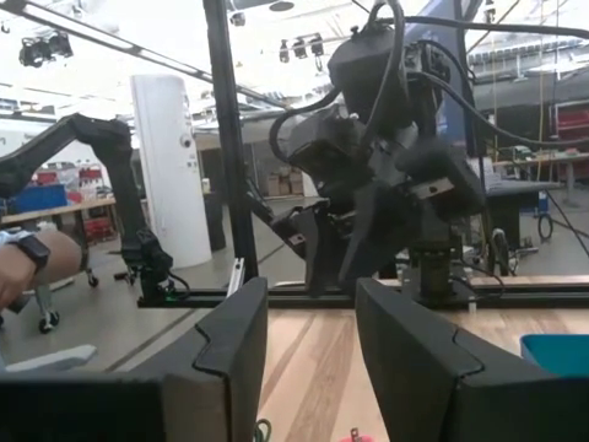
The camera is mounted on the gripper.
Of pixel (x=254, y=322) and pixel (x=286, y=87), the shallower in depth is pixel (x=254, y=322).
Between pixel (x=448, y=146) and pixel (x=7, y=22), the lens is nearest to pixel (x=448, y=146).
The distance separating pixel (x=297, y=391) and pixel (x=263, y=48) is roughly 17 ft.
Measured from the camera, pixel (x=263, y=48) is 17 ft away.
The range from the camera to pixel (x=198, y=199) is 15 ft.
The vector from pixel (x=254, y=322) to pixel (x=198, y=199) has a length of 15 ft.
